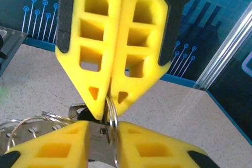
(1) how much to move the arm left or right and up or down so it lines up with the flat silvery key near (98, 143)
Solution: 0.1 in left, 0.5 in down
